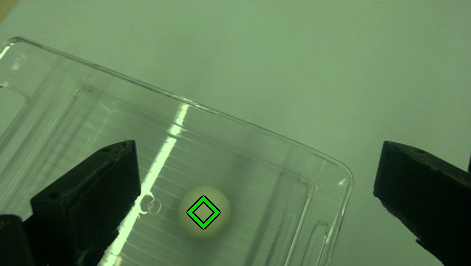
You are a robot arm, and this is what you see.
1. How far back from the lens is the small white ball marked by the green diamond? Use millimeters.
191 millimeters.
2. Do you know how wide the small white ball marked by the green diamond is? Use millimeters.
43 millimeters.
